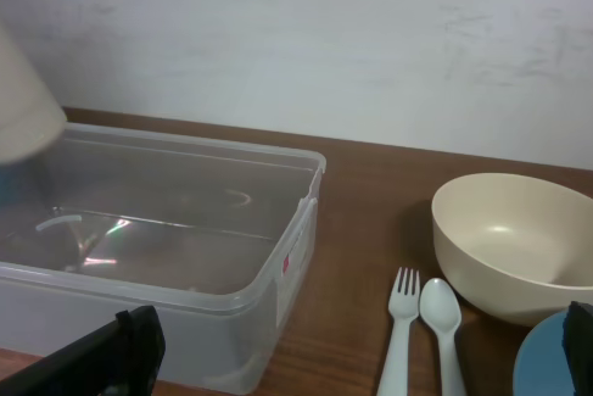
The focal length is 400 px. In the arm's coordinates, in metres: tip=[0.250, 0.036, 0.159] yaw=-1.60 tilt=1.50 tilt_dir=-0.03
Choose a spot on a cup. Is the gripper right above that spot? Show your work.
Cup: pixel (3, 87)
Spot straight below the gripper: below the picture
Offset right in the picture ≈ -0.248 m
Offset up in the picture ≈ 0.206 m
Picture right, in the arm's axes = (cos(yaw), sin(yaw)) = (cos(-1.60), sin(-1.60)) = (-0.029, -1.000)
Picture up, in the arm's axes = (-sin(yaw), cos(yaw)) = (1.000, -0.029)
Move = offset right × picture right + offset up × picture up = -0.248 × (-0.029, -1.000) + 0.206 × (1.000, -0.029) = (0.213, 0.242) m
Goal = tip + move = (0.250, 0.036) + (0.213, 0.242) = (0.463, 0.278) m
Length of the move = √(0.213² + 0.242²) = 0.322 m
Lined up (within 0.02 m)? 0.322 ≥ 0.02, so no
